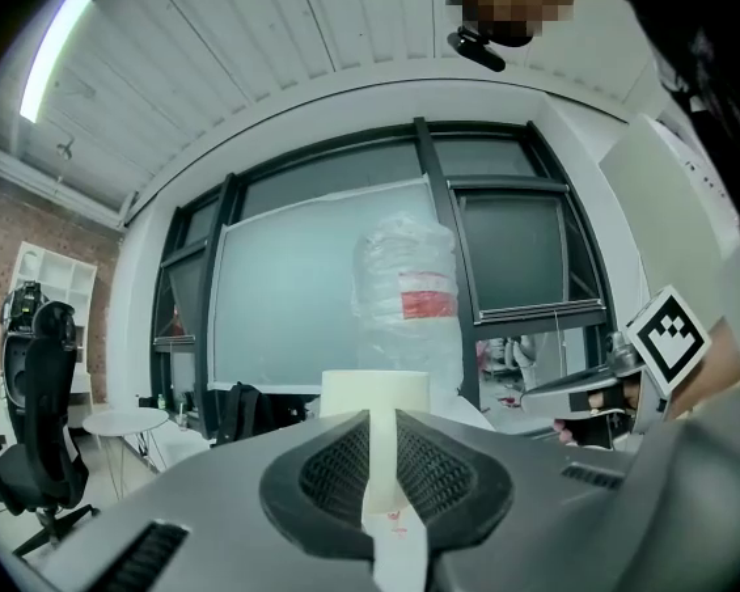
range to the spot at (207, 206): 67 inches
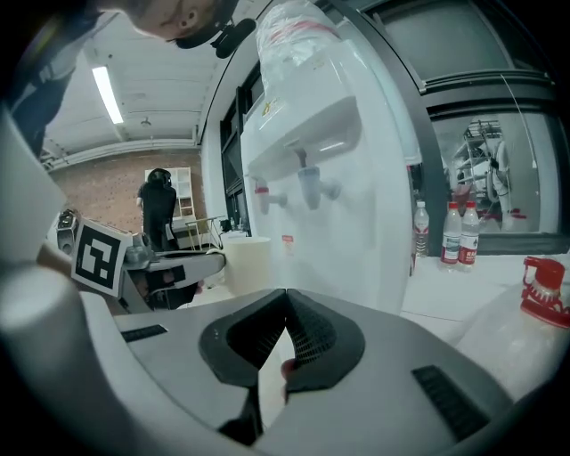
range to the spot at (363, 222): 6 inches
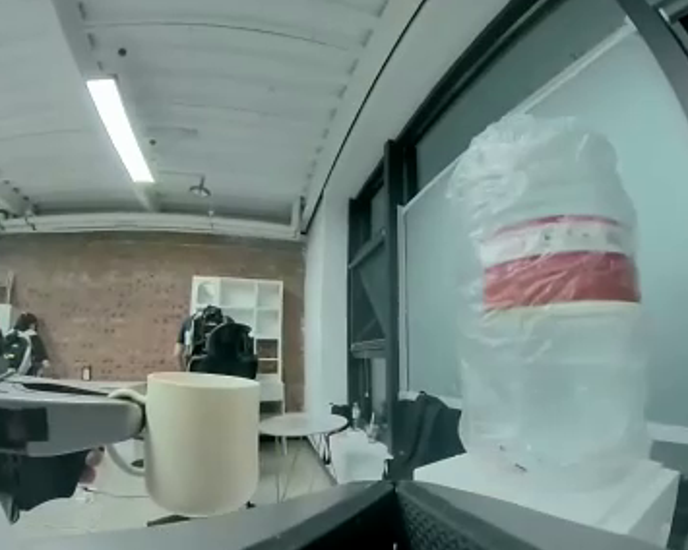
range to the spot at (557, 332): 10 inches
